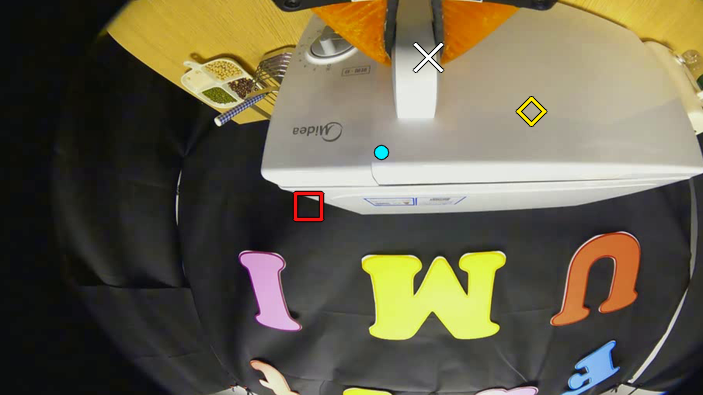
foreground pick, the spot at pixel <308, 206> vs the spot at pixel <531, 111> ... The spot at pixel <531, 111>
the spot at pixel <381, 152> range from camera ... 12.2 cm
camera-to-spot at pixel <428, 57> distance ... 9.1 cm
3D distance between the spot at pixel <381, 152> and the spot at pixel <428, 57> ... 5.8 cm
